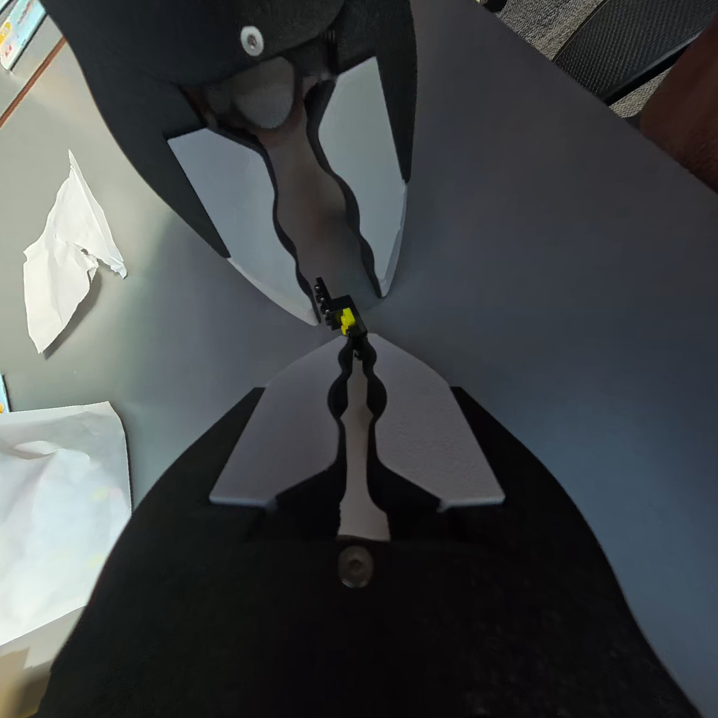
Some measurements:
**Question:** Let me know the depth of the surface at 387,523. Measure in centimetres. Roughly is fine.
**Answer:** about 15 cm

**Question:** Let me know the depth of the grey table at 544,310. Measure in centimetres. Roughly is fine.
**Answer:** about 14 cm

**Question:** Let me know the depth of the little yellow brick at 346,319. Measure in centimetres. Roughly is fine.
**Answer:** about 15 cm

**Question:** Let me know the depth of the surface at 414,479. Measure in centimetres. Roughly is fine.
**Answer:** about 7 cm

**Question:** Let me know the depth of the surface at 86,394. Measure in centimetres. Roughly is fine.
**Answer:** about 25 cm

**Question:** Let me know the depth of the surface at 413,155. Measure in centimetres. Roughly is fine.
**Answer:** about 18 cm

